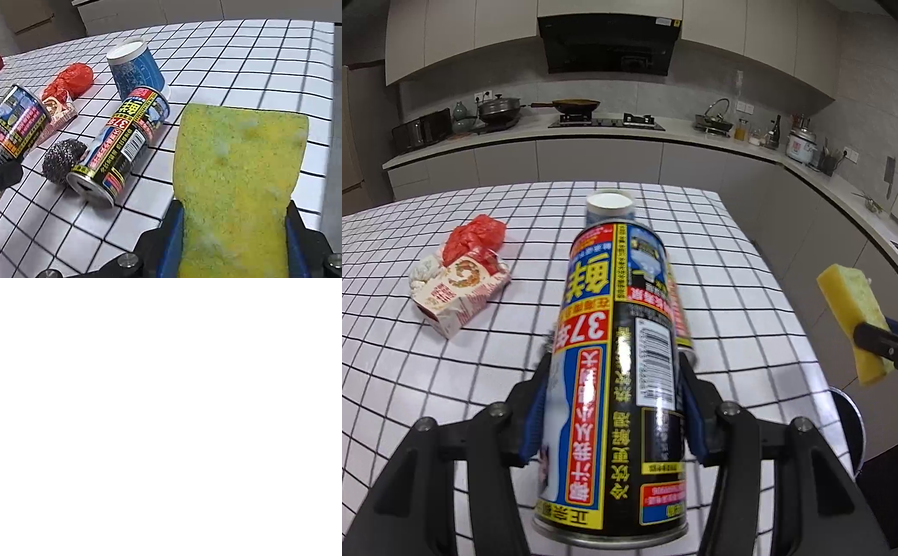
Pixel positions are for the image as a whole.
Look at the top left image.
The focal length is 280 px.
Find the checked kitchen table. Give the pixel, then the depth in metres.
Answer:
(249, 42), 0.423 metres

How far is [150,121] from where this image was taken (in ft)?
0.929

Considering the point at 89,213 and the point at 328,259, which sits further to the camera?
the point at 89,213

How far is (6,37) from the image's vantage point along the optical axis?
2498 millimetres

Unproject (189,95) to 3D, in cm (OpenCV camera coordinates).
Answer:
(2.4, -5.7, 35.7)

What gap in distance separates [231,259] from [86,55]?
2.041 ft

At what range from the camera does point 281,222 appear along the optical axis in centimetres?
9.9

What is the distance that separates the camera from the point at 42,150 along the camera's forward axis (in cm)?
38.5

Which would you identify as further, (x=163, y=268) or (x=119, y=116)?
(x=119, y=116)

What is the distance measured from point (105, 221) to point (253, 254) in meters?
0.187

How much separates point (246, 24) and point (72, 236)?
1.485 feet

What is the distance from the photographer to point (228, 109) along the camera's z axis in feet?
0.430

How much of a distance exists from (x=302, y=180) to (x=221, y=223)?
14.3cm

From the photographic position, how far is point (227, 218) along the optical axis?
10.7cm

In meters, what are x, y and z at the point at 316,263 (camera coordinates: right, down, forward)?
(0.041, 0.038, 0.067)

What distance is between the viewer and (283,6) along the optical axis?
4.468ft

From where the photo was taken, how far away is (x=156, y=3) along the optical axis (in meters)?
1.756
